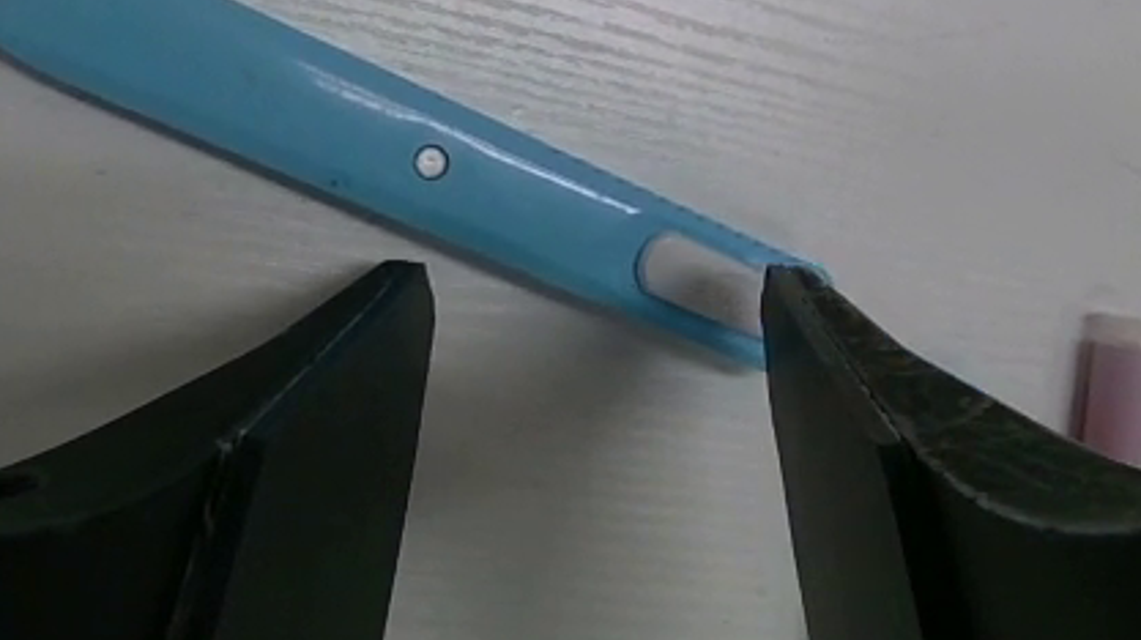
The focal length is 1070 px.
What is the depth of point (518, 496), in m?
0.159
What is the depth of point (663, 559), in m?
0.169
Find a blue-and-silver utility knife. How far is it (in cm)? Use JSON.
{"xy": [94, 17], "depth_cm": 12.9}
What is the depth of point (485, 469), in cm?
15.7
